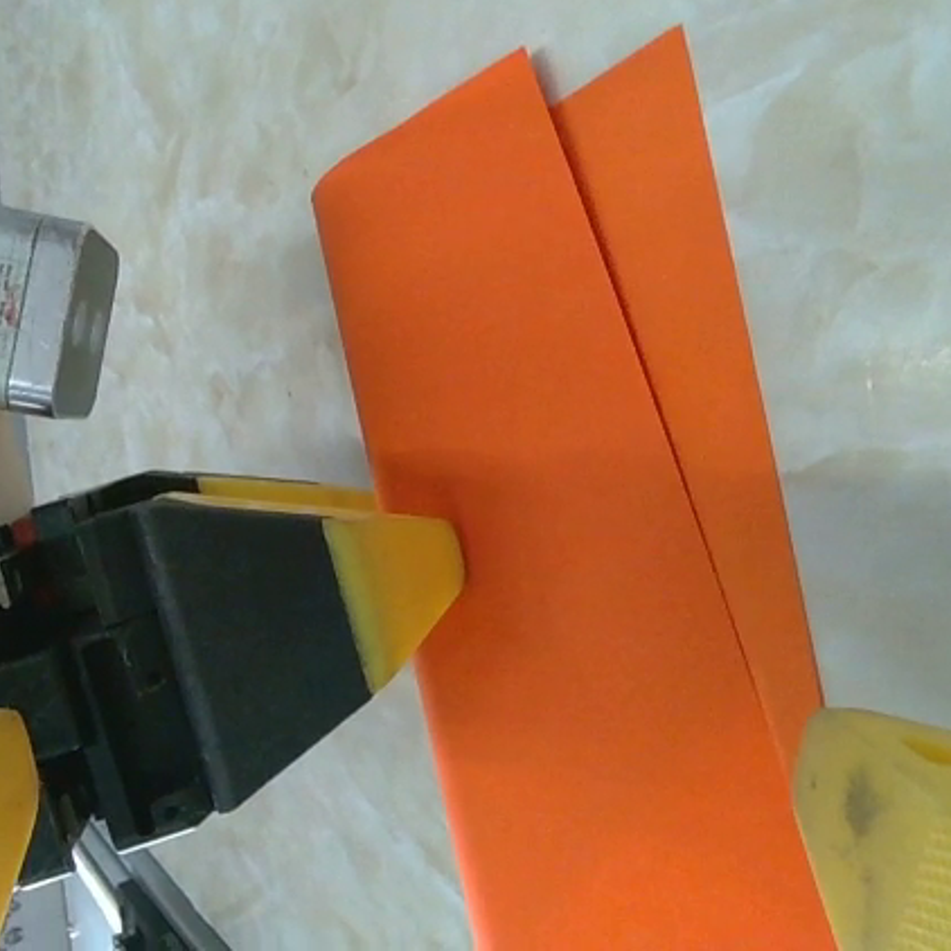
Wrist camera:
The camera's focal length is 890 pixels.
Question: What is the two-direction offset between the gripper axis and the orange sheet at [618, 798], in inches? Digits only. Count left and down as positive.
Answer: -2, 3

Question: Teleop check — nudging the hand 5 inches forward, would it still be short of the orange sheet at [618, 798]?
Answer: no

